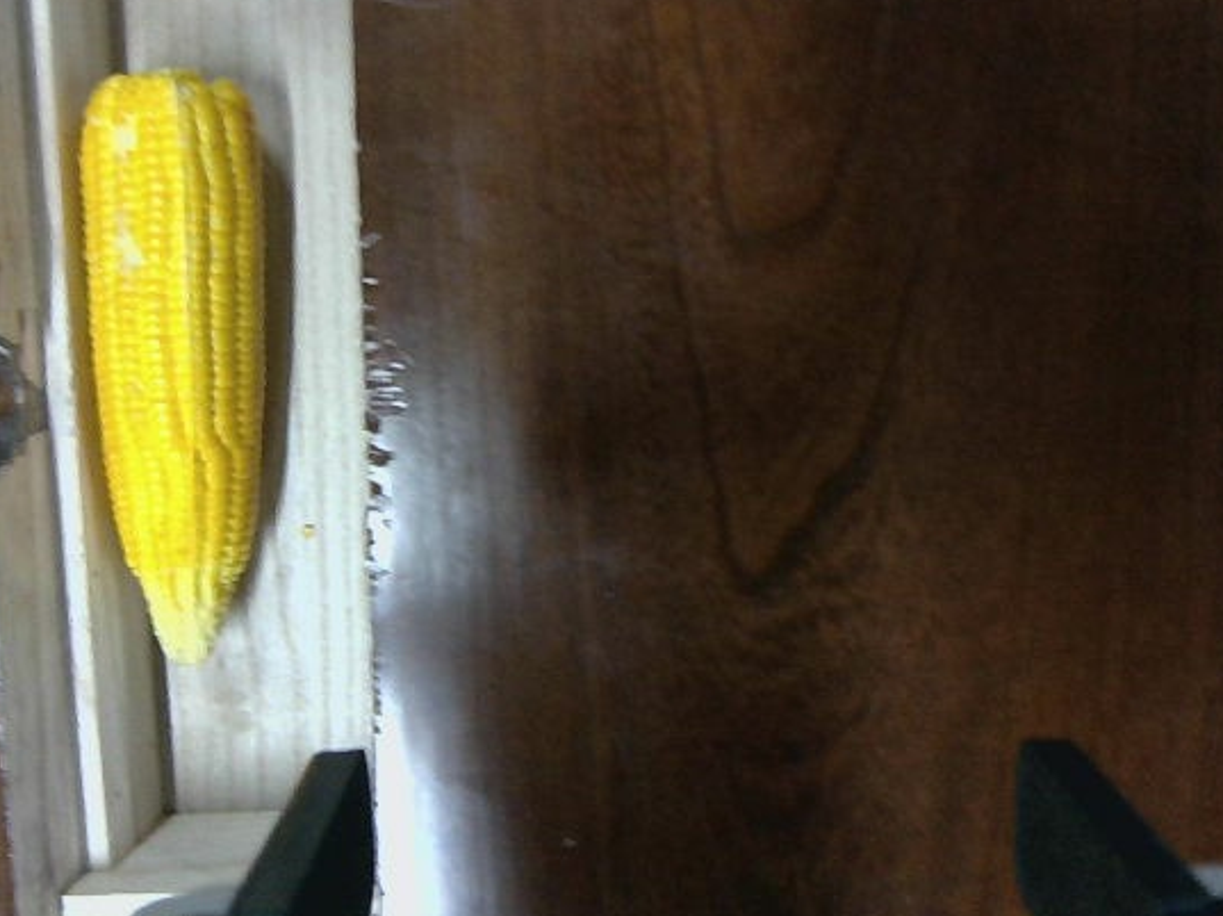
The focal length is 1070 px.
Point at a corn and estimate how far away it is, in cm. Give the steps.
Pixel: (169, 144)
Edge pixels: (165, 71), (194, 660)
Span in the image = √((194 - 165)² + (660 - 71)²) = 590 px
Physical span ≈ 16.6 cm
Depth = focal length · physical span / span in the image = 1070 · 16.6 / 590 = 30.1 cm
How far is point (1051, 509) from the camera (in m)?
0.24
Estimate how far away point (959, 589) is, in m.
0.24
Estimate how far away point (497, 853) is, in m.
0.24
